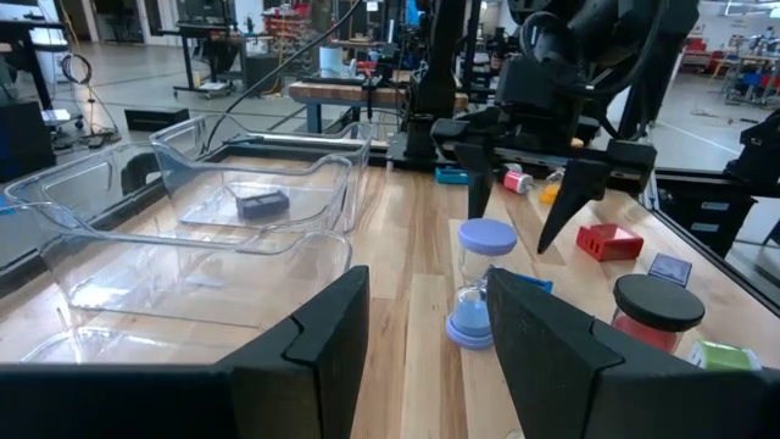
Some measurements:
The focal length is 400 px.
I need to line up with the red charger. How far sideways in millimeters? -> right by 234
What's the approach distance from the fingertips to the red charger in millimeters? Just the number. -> 312
